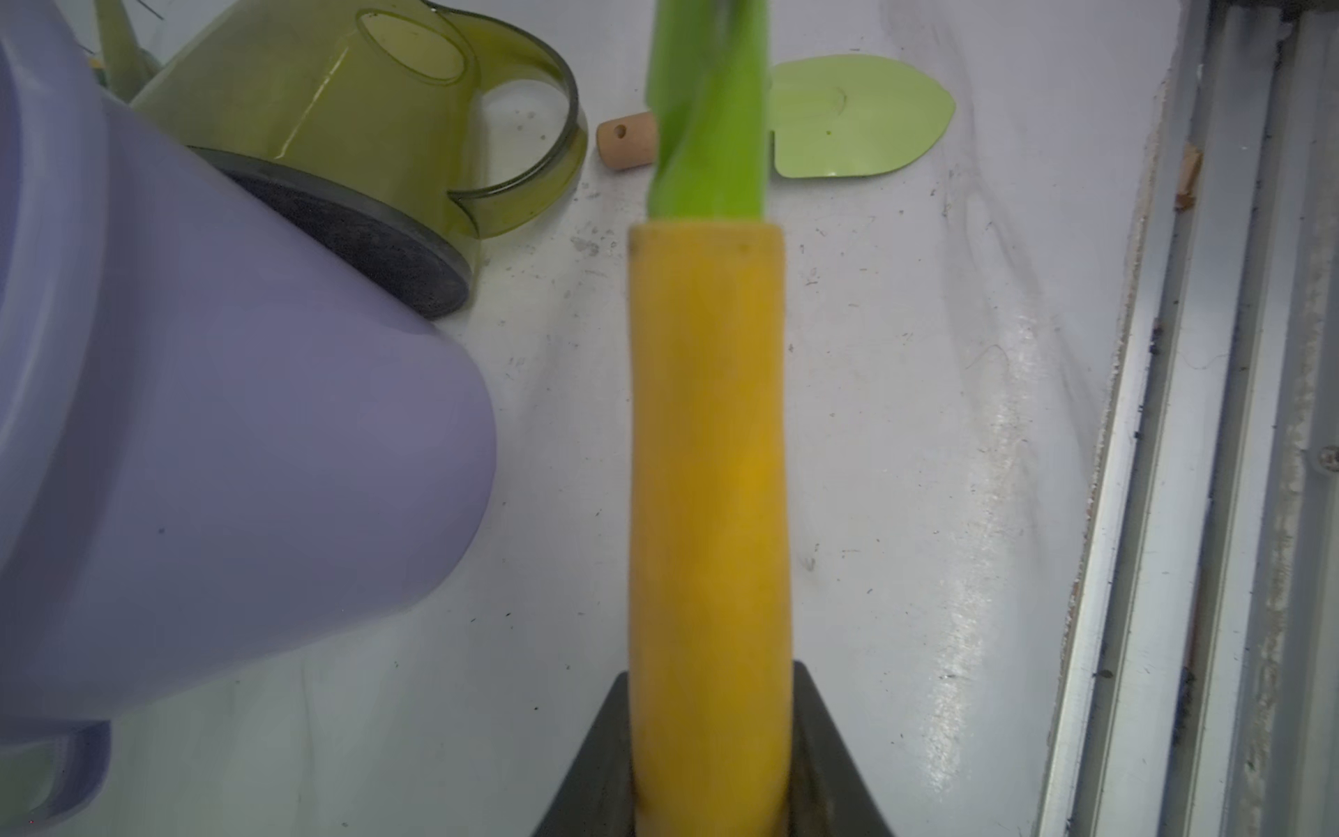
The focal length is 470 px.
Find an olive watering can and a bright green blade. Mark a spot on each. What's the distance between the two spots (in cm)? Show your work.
Olive watering can: at (328, 97), depth ≈ 19.0 cm
Bright green blade: at (862, 111), depth ≈ 24.1 cm
Gap in the image plane ≈ 23.7 cm
Depth gap = 24.1 - 19.0 = 5.1 cm
Distance = sqrt(gap in the image plane^2 + depth gap^2) = sqrt(23.7^2 + 5.1^2) = 24.2 cm
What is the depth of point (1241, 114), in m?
0.222
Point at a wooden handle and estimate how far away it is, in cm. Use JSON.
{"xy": [625, 137], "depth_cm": 24.8}
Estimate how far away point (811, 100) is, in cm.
24.4
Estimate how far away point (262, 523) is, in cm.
13.2
